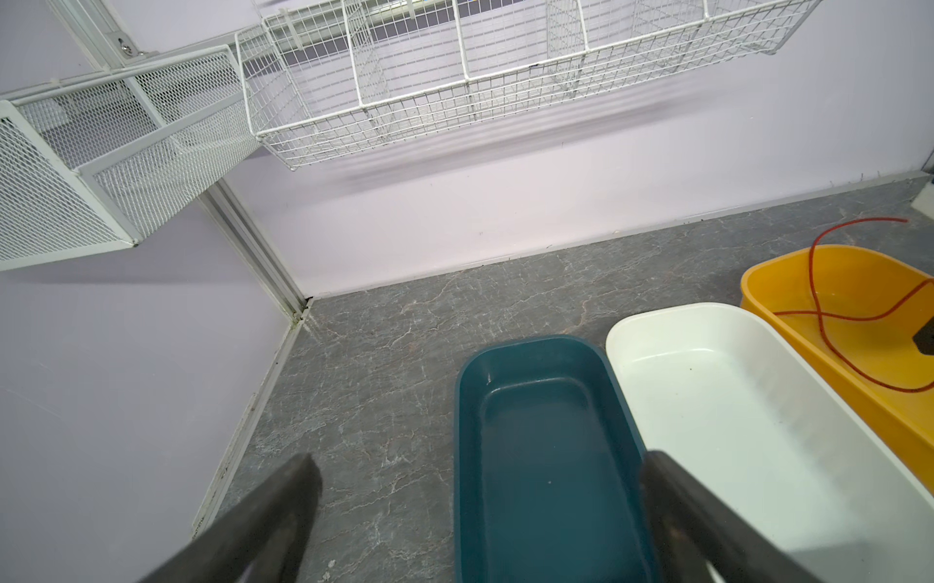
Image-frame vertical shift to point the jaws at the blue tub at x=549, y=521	Down.
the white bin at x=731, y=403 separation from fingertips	0.379 meters.
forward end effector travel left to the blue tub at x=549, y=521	0.122 meters.
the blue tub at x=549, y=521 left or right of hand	Right.
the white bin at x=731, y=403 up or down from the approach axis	Down.
